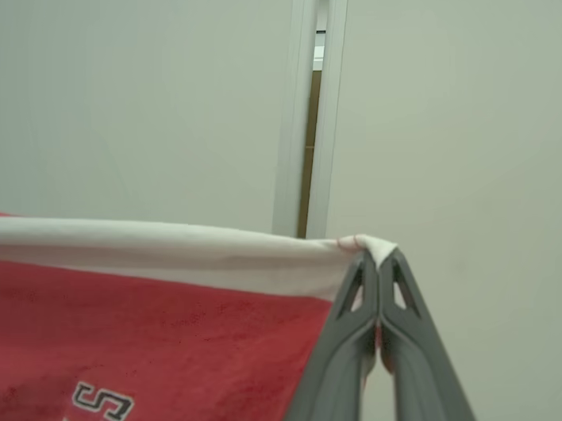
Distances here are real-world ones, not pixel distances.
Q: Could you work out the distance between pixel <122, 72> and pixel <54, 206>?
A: approximately 25.8 cm
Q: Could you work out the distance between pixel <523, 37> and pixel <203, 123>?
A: approximately 51.2 cm
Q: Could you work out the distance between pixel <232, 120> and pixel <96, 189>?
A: approximately 26.3 cm
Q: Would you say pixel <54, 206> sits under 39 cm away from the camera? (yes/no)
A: no
